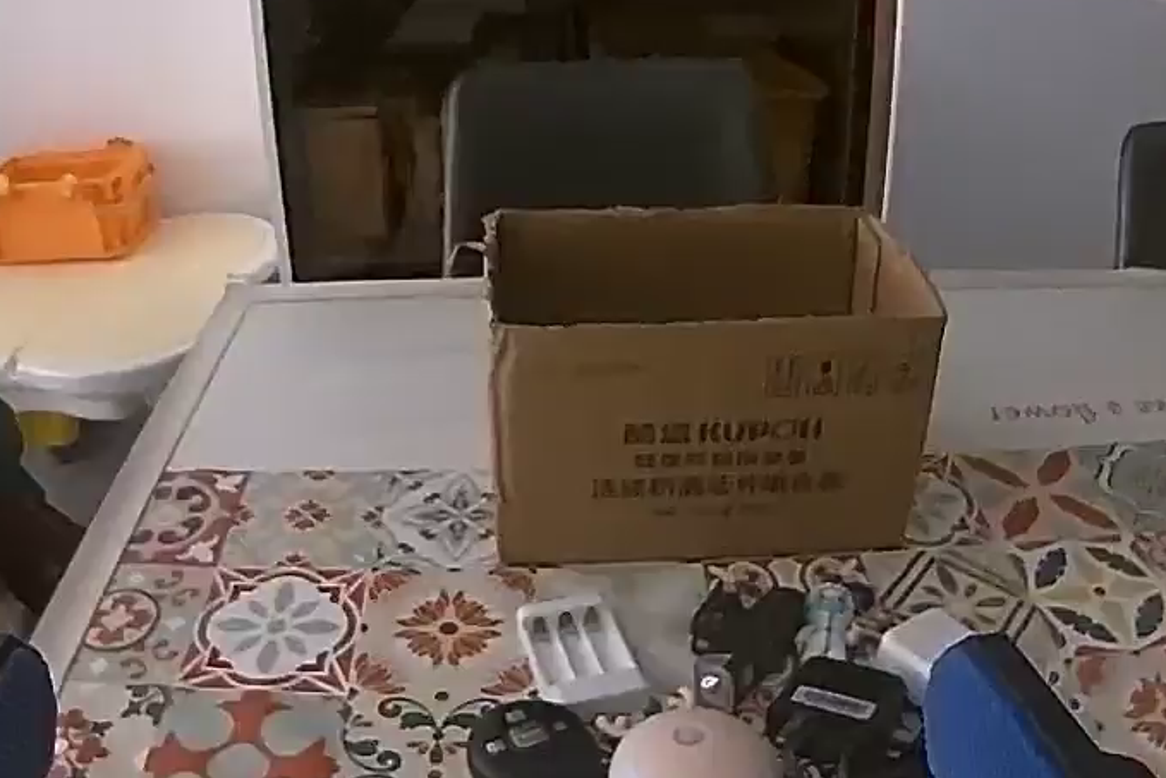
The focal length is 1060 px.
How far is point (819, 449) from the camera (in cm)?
51.9
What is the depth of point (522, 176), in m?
1.18
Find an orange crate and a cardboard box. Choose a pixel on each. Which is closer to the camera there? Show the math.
Orange crate: pixel (38, 208), depth ≈ 162.0 cm
Cardboard box: pixel (706, 387), depth ≈ 50.3 cm
Comparison: 50.3 < 162.0
Answer: cardboard box
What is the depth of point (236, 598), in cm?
55.6
